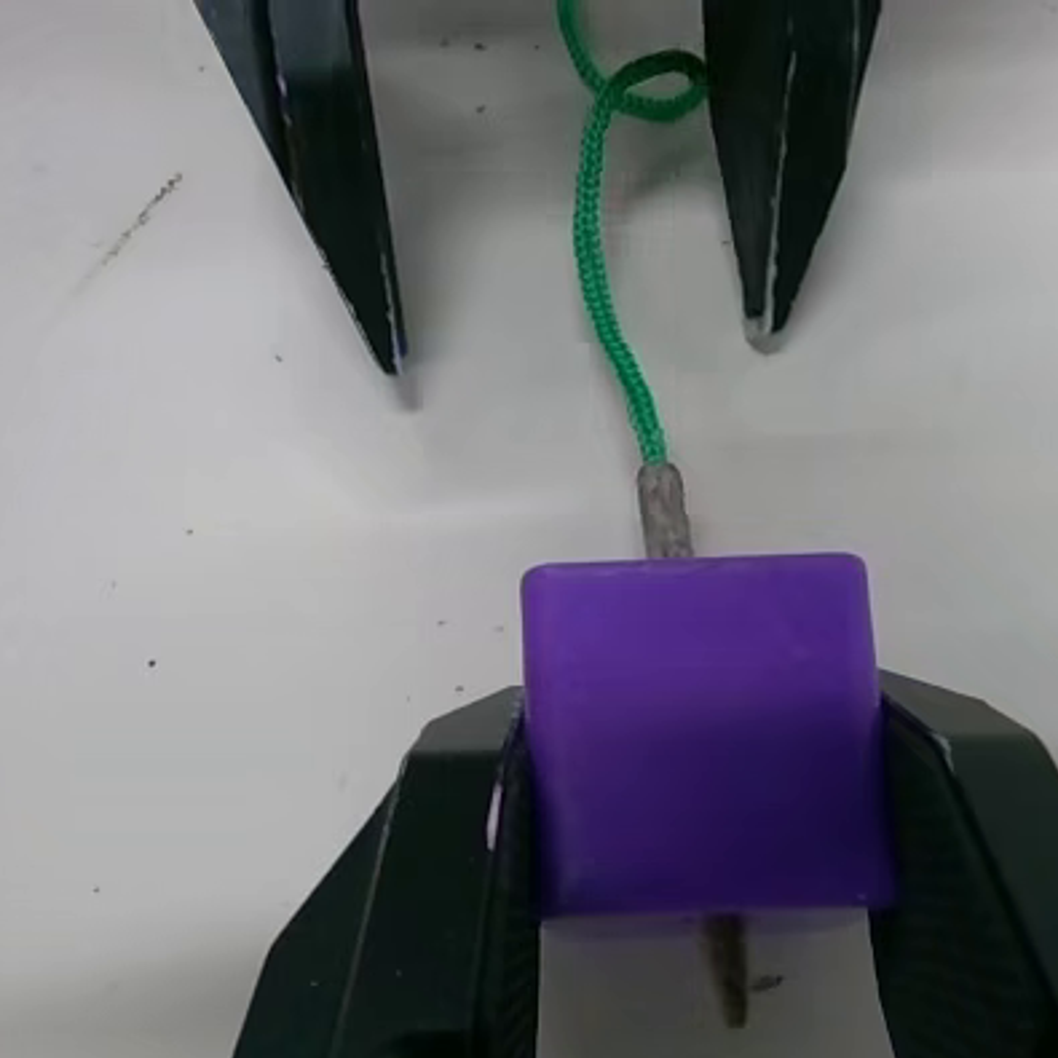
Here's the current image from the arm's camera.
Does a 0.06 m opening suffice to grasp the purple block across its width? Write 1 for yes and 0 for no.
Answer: 1
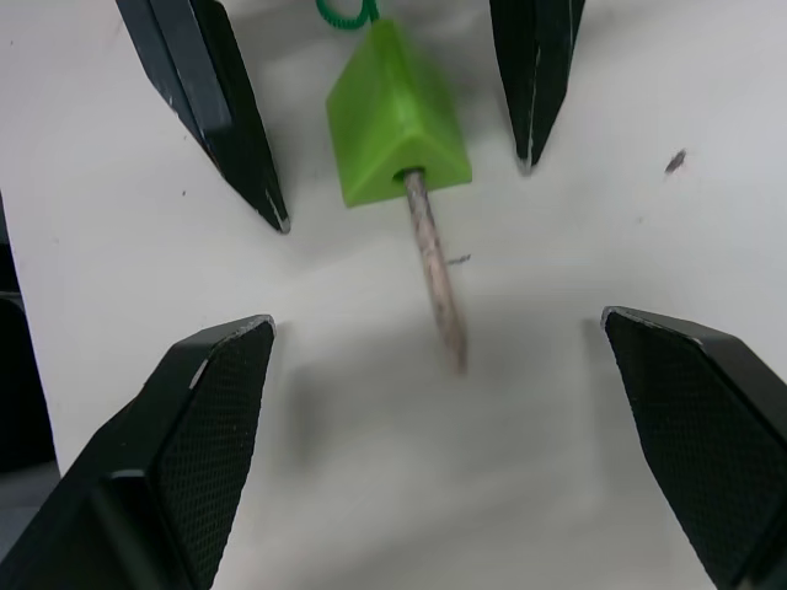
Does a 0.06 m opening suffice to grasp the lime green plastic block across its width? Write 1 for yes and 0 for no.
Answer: 1
